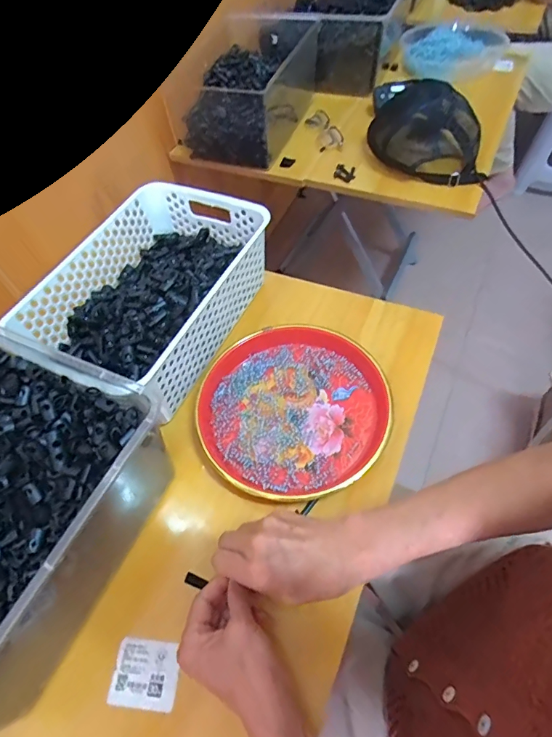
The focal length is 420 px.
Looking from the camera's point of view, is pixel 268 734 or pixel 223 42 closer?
pixel 268 734

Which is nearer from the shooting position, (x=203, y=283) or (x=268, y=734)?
(x=268, y=734)

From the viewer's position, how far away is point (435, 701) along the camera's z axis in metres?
0.336

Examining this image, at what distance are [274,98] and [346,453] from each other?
731 millimetres

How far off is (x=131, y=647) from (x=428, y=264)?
1180mm

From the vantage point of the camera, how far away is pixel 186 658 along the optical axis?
322 millimetres

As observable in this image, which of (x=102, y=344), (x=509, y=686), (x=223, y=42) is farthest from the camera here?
(x=223, y=42)

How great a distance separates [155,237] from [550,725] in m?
0.653

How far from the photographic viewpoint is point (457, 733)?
0.956 feet

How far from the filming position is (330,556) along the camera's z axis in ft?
1.047

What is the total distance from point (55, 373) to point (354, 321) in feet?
1.207

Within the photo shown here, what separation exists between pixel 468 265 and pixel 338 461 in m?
0.921

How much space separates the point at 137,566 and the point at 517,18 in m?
1.496

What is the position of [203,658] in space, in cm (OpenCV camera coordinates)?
(-5.4, 21.7, 31.2)

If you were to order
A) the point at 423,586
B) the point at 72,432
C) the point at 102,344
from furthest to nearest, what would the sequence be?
the point at 102,344
the point at 423,586
the point at 72,432

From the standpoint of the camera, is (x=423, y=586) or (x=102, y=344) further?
(x=102, y=344)

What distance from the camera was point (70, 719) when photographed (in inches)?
14.17

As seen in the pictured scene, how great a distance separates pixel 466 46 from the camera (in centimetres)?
96.5

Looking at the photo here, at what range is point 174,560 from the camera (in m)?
0.453

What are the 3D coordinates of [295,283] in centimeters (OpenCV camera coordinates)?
(2.8, -12.5, 61.6)

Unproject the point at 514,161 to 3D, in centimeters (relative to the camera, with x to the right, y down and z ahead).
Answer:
(76.6, -66.3, 134.0)

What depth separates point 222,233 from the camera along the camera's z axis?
60.7 centimetres

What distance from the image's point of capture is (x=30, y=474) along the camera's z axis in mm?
390
